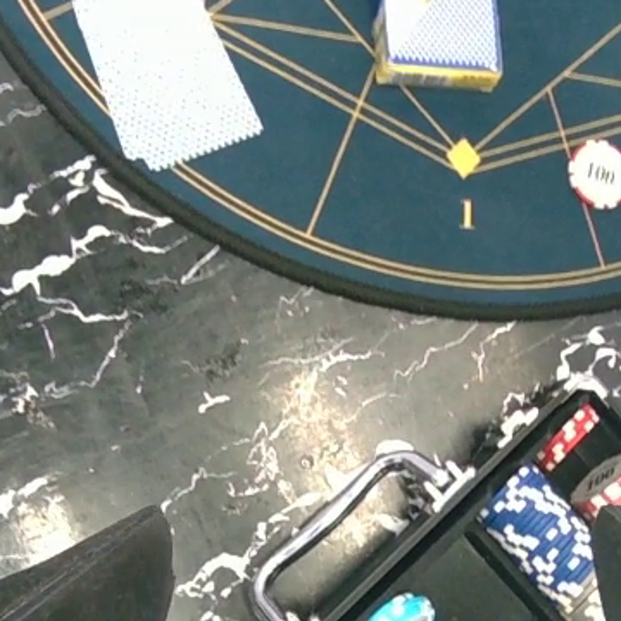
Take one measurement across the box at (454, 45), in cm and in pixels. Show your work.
Real size: about 6.8 cm
Endpoints: (376, 45), (501, 45)
Apparent size = 501 - 376 = 125 px
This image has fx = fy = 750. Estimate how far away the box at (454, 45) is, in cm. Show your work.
Depth = focal length * real size / apparent size = 750 * 6.8 / 125 = 40.8 cm
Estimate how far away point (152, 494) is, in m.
0.37
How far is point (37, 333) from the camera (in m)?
0.36
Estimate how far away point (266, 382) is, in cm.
38.4
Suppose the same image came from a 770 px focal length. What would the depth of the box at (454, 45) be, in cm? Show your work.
Depth = focal length * real size / apparent size = 770 * 6.8 / 125 = 41.9 cm
